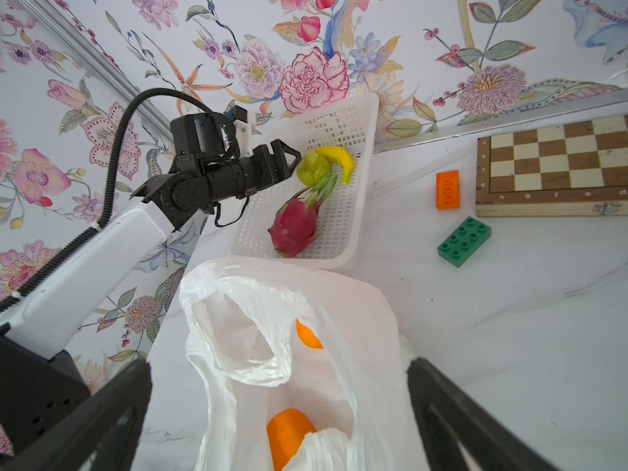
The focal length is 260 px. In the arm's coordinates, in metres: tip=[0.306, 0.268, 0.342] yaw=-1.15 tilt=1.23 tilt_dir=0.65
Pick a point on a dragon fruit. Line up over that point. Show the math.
Dragon fruit: pixel (294, 224)
Spot straight below the gripper: (429, 430)
Error right in the picture ≈ -0.115 m
Error up in the picture ≈ 0.290 m
Picture right, in the arm's axes = (cos(yaw), sin(yaw)) = (cos(-1.15), sin(-1.15)) = (0.408, -0.913)
Picture up, in the arm's axes = (-sin(yaw), cos(yaw)) = (0.913, 0.408)
Move = error right × picture right + error up × picture up = -0.115 × (0.408, -0.913) + 0.290 × (0.913, 0.408) = (0.218, 0.223) m
Target = tip + move = (0.306, 0.268) + (0.218, 0.223) = (0.524, 0.491) m
Length of the move = √(0.218² + 0.223²) = 0.312 m
Lined up before moving (within 0.02 m)? 0.312 ≥ 0.02, so no
